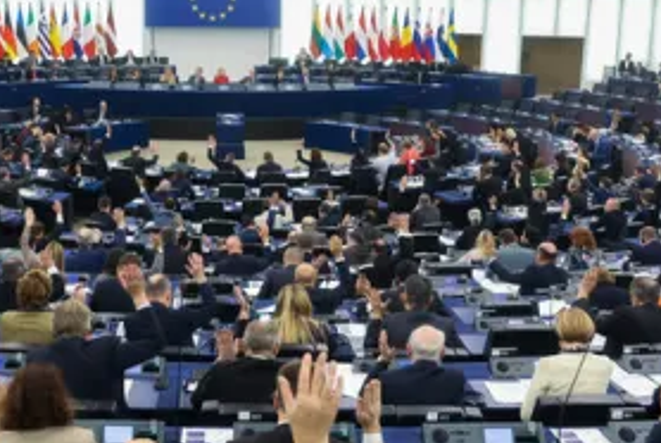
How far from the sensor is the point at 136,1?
31.1 metres

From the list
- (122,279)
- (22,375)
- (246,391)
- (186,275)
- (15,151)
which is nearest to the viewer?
(22,375)

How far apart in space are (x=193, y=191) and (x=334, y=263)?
5.65 metres

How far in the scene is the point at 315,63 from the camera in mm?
28364

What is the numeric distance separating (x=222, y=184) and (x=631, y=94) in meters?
13.8

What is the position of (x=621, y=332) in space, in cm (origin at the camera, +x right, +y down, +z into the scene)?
(199, 76, 776)

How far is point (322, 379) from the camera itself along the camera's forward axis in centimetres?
260

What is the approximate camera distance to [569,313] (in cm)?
624

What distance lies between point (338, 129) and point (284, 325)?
58.5ft

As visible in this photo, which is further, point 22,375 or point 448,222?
point 448,222

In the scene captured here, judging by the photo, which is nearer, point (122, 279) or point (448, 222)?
point (122, 279)

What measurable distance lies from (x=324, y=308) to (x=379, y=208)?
22.0 ft

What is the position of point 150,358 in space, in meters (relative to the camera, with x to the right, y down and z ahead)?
(-1.12, 0.86, 6.78)

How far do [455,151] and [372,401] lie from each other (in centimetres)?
1665

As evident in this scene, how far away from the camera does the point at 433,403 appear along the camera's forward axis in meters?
6.02

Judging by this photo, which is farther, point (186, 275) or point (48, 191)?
point (48, 191)

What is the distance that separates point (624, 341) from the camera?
7.78 metres

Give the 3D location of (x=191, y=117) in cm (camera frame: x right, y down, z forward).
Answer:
(-319, -237, 2497)

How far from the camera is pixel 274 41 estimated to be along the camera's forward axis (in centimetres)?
3161

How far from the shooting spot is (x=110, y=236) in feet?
41.1

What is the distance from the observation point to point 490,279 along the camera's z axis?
1061 centimetres

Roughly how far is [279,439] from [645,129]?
19.4 meters

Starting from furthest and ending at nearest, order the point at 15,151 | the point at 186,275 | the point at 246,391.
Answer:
the point at 15,151 → the point at 186,275 → the point at 246,391
